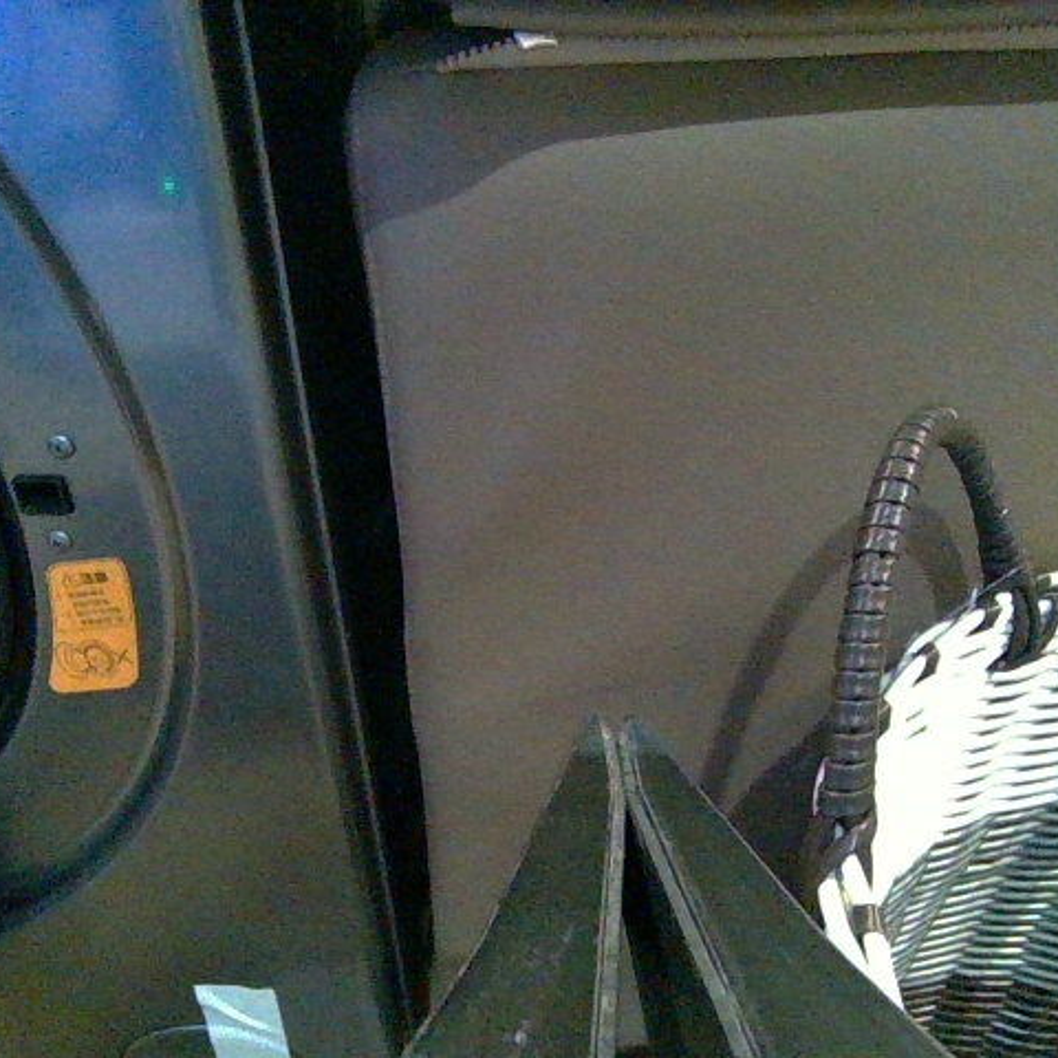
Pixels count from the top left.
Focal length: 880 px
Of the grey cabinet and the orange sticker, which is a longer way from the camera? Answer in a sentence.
The orange sticker is the farther one.
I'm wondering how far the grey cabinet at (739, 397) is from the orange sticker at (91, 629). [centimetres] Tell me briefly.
Just about 26.2 centimetres.
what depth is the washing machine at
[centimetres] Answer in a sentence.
It's about 30.3 centimetres away.
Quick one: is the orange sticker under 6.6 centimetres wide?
yes
